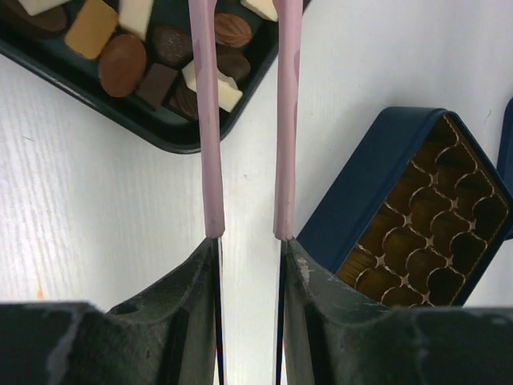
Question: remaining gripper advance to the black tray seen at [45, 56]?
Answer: That'd be 10.1cm.

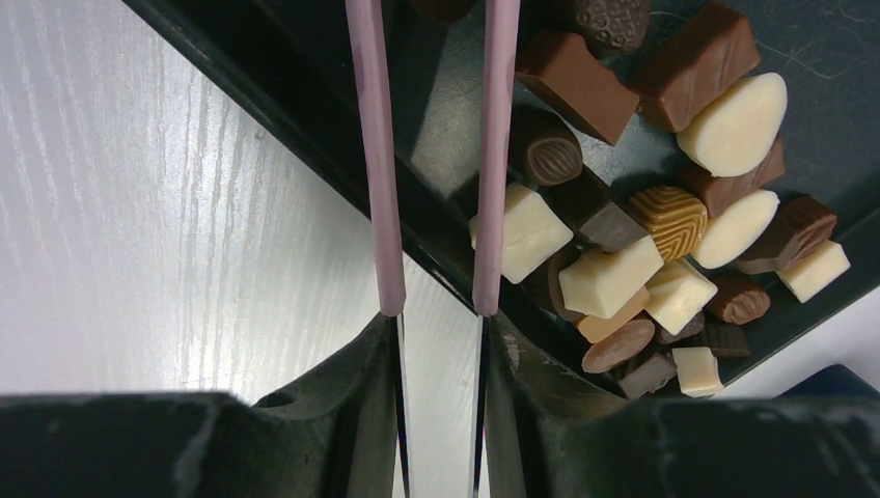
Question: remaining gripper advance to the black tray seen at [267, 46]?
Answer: That'd be 2.4cm.

